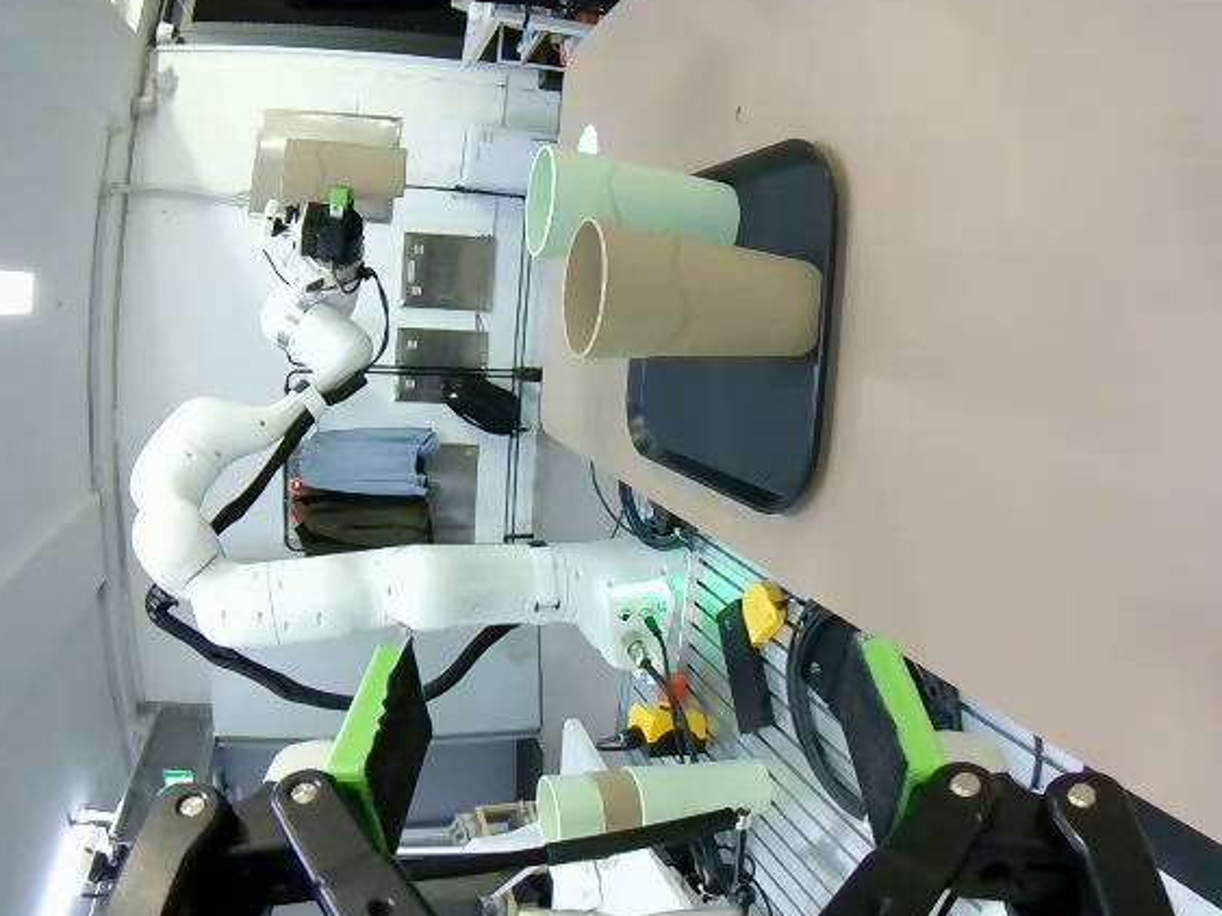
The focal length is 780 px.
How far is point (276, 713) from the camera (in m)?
4.18
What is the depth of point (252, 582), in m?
0.91
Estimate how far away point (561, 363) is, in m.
1.09
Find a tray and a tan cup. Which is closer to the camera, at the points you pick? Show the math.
Tray: at (732, 424), depth ~ 61.7 cm
Tan cup: at (645, 294), depth ~ 43.9 cm
Depths: 43.9 < 61.7
Closer to the camera: tan cup
